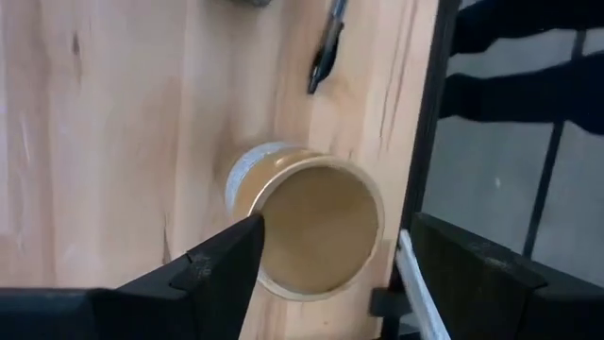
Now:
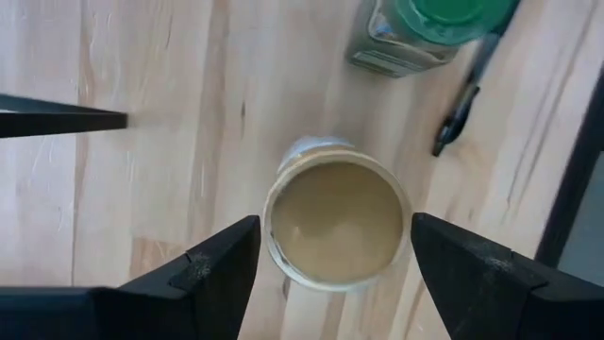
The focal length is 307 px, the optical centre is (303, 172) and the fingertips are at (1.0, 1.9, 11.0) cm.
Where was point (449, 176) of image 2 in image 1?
[327, 115]
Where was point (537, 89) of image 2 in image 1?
[392, 30]
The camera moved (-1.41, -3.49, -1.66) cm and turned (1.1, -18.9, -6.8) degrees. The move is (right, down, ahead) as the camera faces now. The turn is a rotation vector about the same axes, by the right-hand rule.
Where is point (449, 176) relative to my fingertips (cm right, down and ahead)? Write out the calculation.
In image 1: (327, 115)
Lens distortion: small
Corrected for the turn = (327, 115) rotated by (-1.1, 18.9, 6.8) degrees = (442, 126)
Parallax in y = 126 - 176 = -50 px
Pixels from centre = 126 - 172 = -46 px
Depth = (focal length × move down - pixels from centre × move ahead) / parallax = (307 × (-3.49) - (-46) × (-1.66)) / (-50) = (-1071.43 - 76.36) / (-50) = -1147.79 / (-50) = 23.0 cm
Right of the camera = (x - centre x) × depth / focal length = (449 - 303) × 23.0 / 307 = 10.9 cm
Down from the camera = (y - centre y) × depth / focal length = (176 - 172) × 23.0 / 307 = 0.3 cm
Offset = (right, down, depth) - fingertips = (10.9, 0.3, 23.0) - (1.0, 1.9, 11.0) = (9.9, -1.6, 12.0) cm
Is that point where the fingertips would close? no
